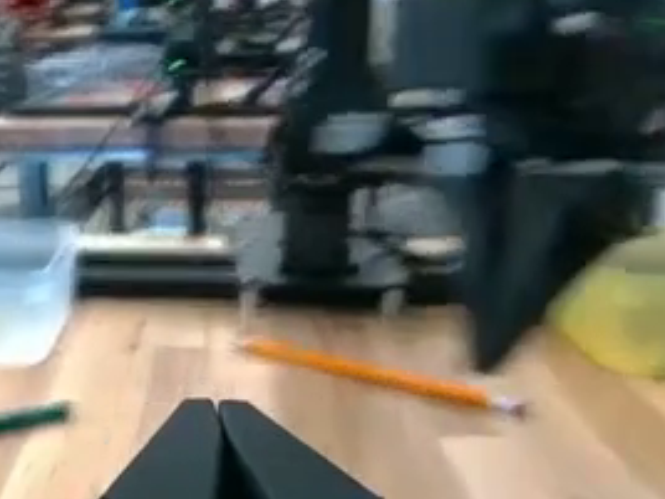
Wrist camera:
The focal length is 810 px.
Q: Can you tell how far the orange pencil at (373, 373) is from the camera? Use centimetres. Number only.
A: 51.5
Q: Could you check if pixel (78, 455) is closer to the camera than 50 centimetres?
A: Yes.
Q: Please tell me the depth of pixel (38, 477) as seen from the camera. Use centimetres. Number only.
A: 37.8
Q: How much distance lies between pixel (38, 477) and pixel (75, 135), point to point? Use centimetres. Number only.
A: 130.9
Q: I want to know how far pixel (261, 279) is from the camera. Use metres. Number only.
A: 0.624
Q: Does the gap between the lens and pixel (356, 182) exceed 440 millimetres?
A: Yes.
